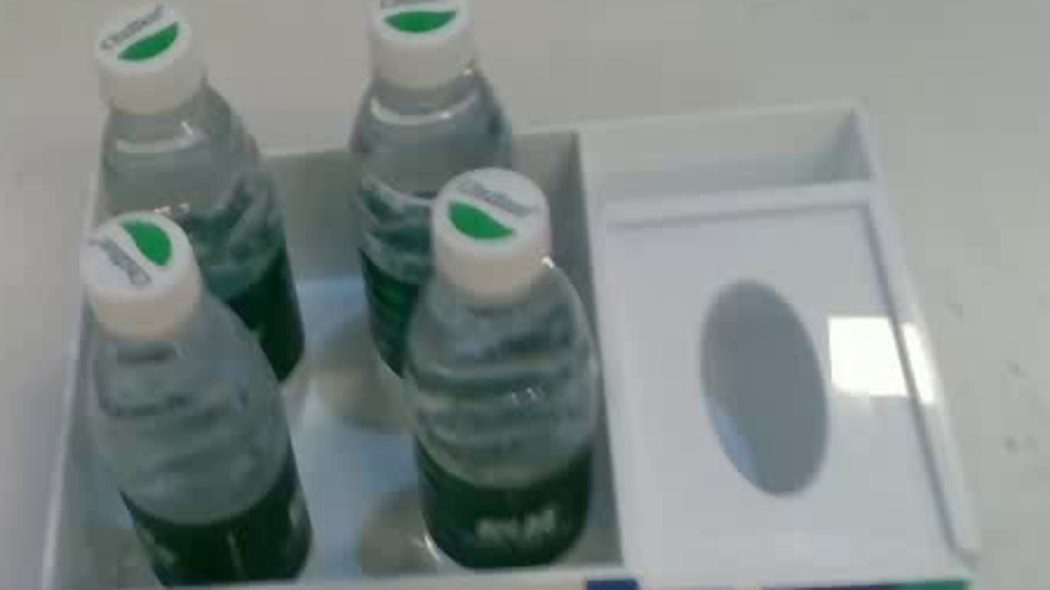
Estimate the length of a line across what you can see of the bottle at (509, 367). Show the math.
Physical span ≈ 5.6 cm
Edge pixels: (405, 367), (593, 367)
Span in the image = 593 − 405 = 188 px
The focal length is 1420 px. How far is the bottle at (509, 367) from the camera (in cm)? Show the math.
Depth = focal length × physical span ÷ span in the image = 1420 × 5.6 ÷ 188 = 42.3 cm
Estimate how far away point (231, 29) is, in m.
0.714
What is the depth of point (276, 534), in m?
0.476
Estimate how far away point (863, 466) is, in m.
0.454
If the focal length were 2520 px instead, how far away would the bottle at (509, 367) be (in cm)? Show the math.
Depth = focal length × physical span ÷ span in the image = 2520 × 5.6 ÷ 188 = 75.1 cm
